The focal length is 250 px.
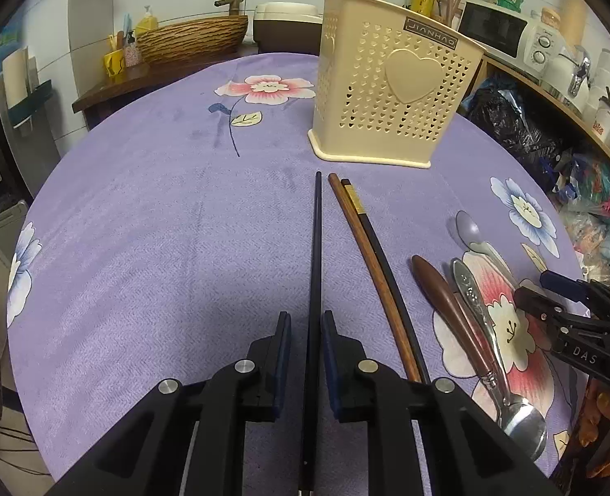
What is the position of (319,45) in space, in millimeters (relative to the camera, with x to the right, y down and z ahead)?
(42, -602, 567)

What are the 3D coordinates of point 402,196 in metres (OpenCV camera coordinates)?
(0.086, -0.045, 0.206)

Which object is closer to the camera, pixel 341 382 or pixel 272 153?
pixel 341 382

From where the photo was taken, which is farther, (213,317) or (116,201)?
(116,201)

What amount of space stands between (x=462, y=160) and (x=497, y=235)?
134mm

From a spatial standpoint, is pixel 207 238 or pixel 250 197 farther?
pixel 250 197

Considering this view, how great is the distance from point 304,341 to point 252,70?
49.3cm

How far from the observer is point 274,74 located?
15.54 inches

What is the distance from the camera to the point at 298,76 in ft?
1.306

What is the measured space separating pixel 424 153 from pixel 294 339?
224mm

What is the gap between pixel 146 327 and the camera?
0.114 metres

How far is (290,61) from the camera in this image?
17.16 inches

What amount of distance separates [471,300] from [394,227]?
7.8 centimetres

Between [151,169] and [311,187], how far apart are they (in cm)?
14.8

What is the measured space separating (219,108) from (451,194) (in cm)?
29.5

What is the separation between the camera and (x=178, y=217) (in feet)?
0.534

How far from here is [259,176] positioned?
197 mm

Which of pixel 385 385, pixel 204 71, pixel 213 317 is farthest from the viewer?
pixel 204 71

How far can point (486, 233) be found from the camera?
19.8 cm

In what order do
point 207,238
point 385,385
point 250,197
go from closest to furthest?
point 385,385 < point 207,238 < point 250,197

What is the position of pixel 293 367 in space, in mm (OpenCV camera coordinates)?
(-6, 60, 115)

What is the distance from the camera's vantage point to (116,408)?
8.3 centimetres

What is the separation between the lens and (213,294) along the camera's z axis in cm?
13.3
